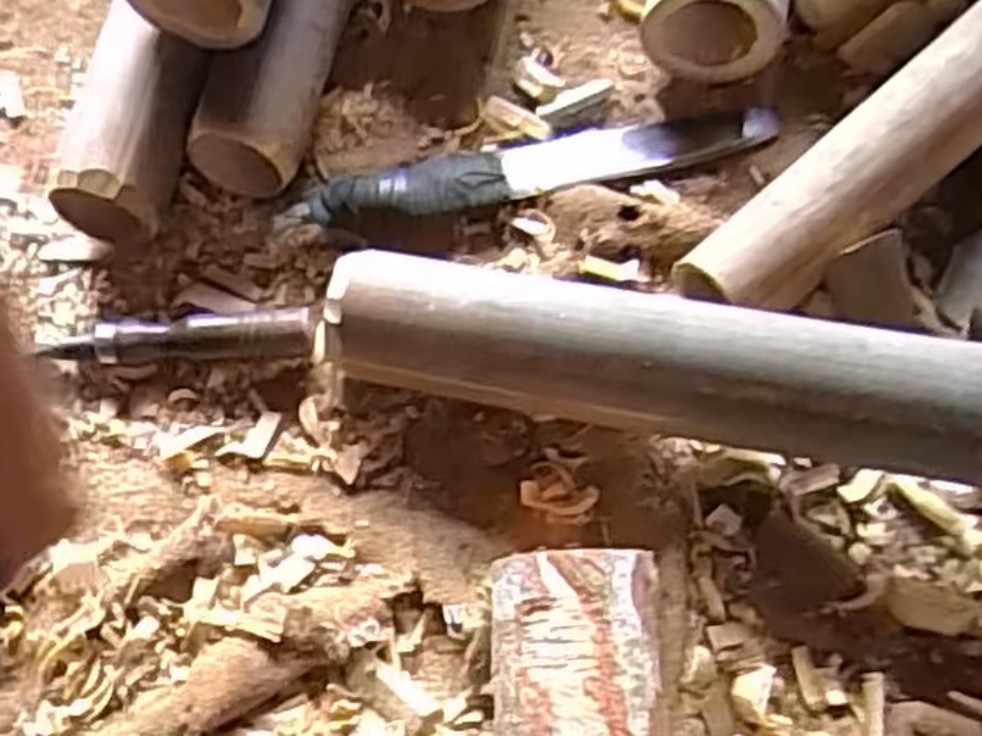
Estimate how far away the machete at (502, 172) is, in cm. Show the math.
Opposite edges: (288, 213), (779, 131)
Actual size: about 27.0 cm
Apparent size = sqrt((779 - 288)^2 + (213 - 131)^2) = 498 px
Focal length: about 1050 px
Distance from the camera = focal length * actual size / apparent size = 1050 * 27.0 / 498 = 56.9 cm
